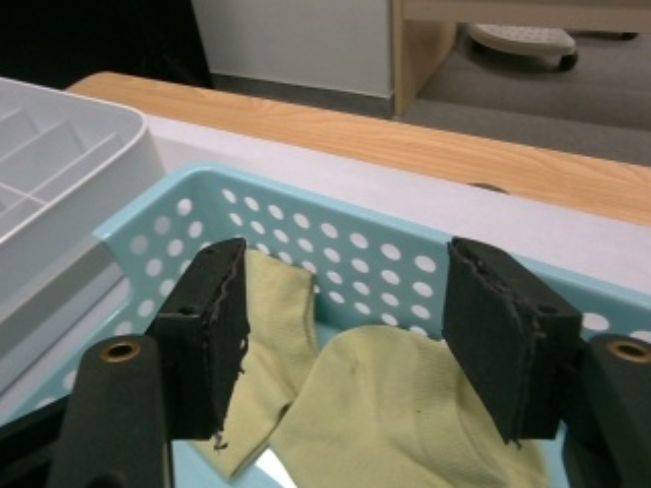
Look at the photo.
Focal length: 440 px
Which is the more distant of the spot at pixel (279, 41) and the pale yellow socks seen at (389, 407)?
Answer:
The spot at pixel (279, 41).
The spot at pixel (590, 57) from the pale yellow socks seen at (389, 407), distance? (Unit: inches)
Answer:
74.2 inches.
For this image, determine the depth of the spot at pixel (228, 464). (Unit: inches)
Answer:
7.5 inches.
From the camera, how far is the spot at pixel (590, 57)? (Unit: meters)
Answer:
1.642 meters.
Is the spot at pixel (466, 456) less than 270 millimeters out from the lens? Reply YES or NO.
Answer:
YES.
